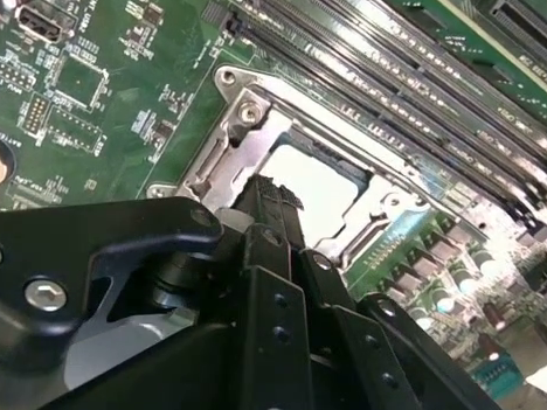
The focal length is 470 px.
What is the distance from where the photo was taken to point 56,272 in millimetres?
72

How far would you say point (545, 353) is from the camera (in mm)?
217

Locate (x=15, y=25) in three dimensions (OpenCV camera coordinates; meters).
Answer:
(-0.088, -0.062, 0.155)

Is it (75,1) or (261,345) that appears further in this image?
(75,1)

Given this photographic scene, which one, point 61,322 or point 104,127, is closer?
point 61,322

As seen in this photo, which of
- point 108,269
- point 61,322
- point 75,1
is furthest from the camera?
point 75,1

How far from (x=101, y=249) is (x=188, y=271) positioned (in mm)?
27

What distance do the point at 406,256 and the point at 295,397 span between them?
0.155m

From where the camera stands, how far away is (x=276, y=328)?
0.271 feet

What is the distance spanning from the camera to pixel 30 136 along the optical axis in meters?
0.175

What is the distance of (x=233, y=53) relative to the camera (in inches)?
6.46

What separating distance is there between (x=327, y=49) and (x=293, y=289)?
0.097 meters

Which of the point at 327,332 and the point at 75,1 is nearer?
the point at 327,332

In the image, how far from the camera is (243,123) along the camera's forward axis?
17.1 centimetres

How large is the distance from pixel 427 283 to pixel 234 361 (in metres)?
0.168

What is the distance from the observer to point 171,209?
0.350ft

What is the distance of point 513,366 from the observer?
0.801 feet

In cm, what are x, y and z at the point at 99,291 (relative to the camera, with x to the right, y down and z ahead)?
(-3.4, 1.7, 8.8)

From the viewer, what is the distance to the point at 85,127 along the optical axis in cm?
17.4

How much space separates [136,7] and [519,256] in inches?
7.50

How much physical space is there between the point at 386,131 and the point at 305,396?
13.0 centimetres

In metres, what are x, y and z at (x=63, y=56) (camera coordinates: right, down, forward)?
(-0.074, -0.053, 0.161)

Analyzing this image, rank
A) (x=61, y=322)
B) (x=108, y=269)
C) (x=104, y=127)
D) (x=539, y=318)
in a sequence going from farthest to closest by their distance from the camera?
(x=539, y=318), (x=104, y=127), (x=108, y=269), (x=61, y=322)
